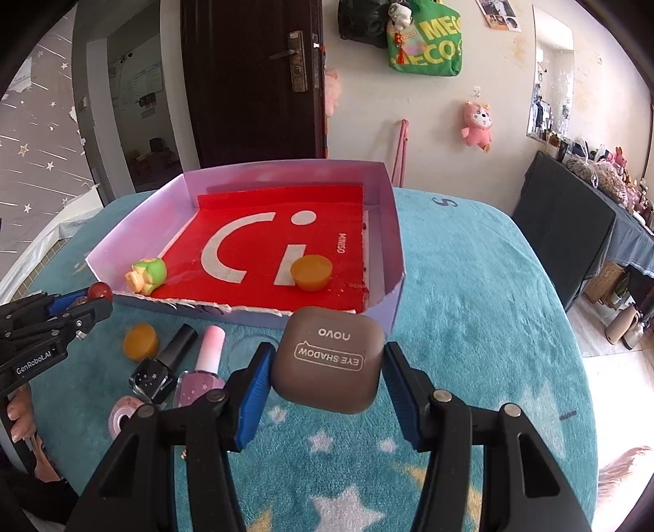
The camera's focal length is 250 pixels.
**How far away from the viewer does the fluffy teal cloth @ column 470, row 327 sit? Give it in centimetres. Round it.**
19cm

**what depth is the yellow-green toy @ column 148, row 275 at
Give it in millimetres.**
202mm

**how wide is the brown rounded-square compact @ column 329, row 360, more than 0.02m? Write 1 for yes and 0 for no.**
1

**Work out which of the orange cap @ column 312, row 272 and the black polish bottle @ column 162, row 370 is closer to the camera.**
the black polish bottle

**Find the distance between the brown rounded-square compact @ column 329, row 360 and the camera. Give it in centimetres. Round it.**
10cm

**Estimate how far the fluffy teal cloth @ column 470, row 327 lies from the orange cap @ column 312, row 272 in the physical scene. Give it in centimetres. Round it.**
15cm

